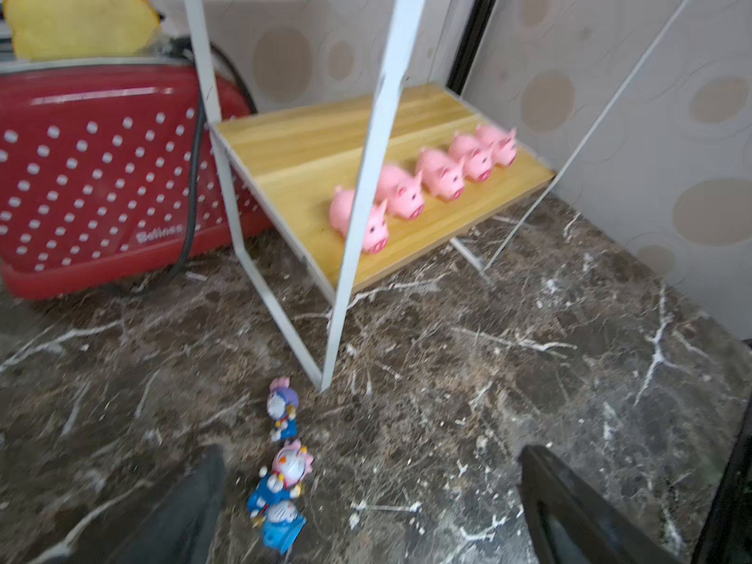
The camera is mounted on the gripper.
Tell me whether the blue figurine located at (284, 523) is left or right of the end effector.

I'd say left.

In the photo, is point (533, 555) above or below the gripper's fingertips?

Point (533, 555) appears below the gripper's fingertips in the photo.

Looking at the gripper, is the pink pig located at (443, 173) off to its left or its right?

From what I can see, right.

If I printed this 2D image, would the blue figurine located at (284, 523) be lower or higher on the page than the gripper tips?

The blue figurine located at (284, 523) is lower in the 2D image.

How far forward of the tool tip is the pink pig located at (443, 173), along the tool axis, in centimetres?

Approx. 20.8 centimetres.

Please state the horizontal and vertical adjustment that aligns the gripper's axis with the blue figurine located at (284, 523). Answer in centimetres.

Aligning the claw with the blue figurine located at (284, 523) in the gripper's own frame takes 6.5 centimetres to the left and 17.3 centimetres down.

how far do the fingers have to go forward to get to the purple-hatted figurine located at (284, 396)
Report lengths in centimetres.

That'd be 15.2 centimetres.

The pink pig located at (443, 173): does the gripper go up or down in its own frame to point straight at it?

In the end effector's frame, pointing straight at the pink pig located at (443, 173) requires the gripper to move up.

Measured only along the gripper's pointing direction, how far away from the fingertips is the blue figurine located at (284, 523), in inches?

About 2.9 inches.

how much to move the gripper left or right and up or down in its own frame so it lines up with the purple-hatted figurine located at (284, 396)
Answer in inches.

The gripper should go 3.1 inches to the left and 5.2 inches down.

